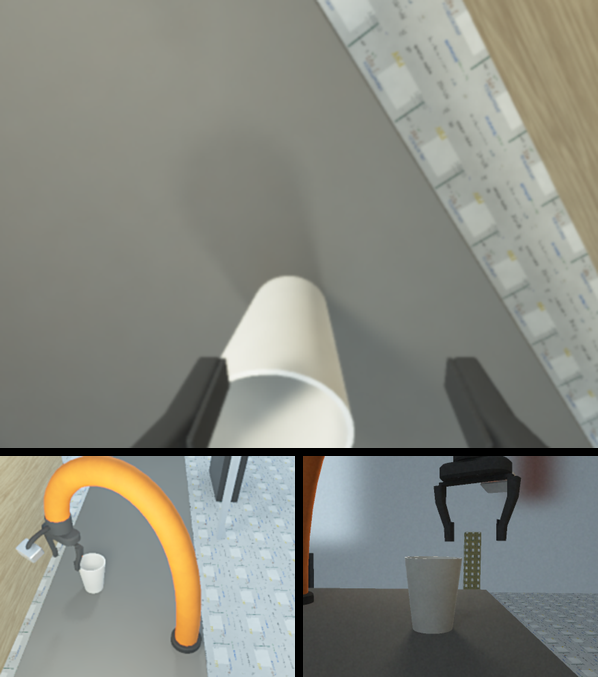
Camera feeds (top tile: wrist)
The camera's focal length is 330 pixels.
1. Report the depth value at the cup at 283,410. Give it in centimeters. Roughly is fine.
24 centimetres
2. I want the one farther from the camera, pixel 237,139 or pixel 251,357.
pixel 237,139
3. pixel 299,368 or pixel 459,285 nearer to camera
pixel 299,368
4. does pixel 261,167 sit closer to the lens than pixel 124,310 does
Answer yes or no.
yes
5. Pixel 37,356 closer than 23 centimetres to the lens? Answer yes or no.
no
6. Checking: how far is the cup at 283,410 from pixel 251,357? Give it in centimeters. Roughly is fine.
8 centimetres
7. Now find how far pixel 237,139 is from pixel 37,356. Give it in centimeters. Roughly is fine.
28 centimetres
